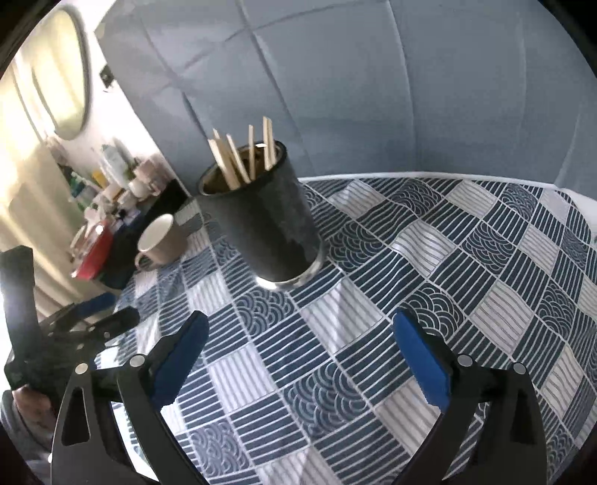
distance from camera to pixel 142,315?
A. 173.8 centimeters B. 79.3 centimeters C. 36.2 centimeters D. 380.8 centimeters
C. 36.2 centimeters
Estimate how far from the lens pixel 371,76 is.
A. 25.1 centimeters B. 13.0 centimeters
A. 25.1 centimeters
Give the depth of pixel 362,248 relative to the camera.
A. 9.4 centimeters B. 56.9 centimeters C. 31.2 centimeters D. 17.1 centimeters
C. 31.2 centimeters
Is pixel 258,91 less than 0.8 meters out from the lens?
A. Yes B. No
A. Yes
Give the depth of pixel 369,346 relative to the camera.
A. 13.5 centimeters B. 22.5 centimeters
B. 22.5 centimeters
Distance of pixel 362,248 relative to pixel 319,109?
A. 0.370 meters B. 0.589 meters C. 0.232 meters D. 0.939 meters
C. 0.232 meters
